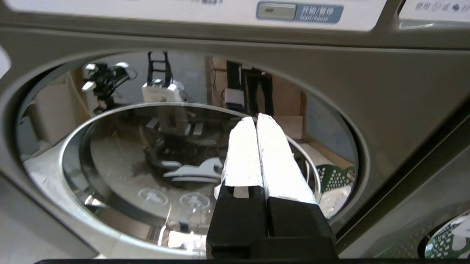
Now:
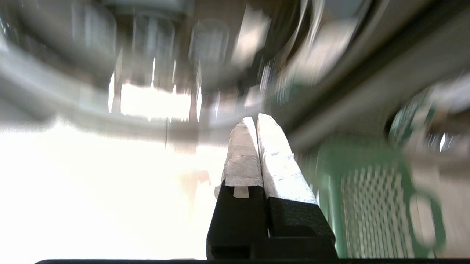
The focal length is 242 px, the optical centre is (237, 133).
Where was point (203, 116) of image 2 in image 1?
hidden
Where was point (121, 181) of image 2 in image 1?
out of view
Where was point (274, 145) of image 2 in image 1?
on the gripper
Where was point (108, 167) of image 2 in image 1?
out of view
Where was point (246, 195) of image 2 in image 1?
on the gripper
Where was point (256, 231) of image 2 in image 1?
on the gripper
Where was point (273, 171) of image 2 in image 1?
on the gripper
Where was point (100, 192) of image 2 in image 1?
out of view
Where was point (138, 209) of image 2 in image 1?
out of view
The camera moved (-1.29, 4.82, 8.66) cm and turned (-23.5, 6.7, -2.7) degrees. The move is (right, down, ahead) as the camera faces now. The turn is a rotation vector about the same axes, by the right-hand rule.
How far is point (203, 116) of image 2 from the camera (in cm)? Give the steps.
Same point in image 1: hidden, so can't triangulate
Estimated depth ≈ 49.3 cm
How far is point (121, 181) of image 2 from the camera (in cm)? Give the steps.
Same point in image 1: out of view, so can't triangulate
Estimated depth ≈ 79.6 cm
